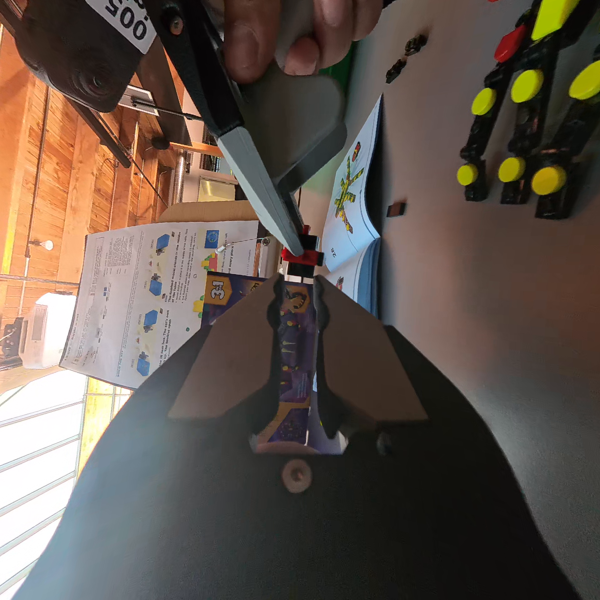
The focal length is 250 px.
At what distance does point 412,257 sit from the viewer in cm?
15.3

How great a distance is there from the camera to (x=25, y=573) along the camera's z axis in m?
4.389

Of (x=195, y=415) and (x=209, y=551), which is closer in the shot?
(x=209, y=551)

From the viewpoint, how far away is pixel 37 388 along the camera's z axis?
16.031ft

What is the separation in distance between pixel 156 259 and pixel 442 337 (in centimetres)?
45.6

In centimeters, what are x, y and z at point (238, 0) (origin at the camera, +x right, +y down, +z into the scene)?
(-2.4, -11.9, 10.0)

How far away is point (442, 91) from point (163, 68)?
6190 millimetres

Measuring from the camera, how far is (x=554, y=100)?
8.7cm

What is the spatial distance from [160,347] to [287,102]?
405mm

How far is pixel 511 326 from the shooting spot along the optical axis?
0.093m

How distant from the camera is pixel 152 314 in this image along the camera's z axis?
423mm

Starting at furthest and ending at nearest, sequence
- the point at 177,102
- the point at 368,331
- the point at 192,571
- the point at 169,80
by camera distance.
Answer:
the point at 177,102
the point at 169,80
the point at 368,331
the point at 192,571

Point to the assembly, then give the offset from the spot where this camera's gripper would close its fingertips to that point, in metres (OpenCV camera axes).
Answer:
(303, 256), offset (0.002, -0.009, -0.011)

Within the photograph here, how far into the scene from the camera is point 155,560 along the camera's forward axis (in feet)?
0.131

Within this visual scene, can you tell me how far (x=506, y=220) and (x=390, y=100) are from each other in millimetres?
162

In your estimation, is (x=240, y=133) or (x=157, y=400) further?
(x=240, y=133)

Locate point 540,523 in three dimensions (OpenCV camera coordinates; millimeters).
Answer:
(75, 70, 78)

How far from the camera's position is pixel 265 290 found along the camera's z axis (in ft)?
0.374
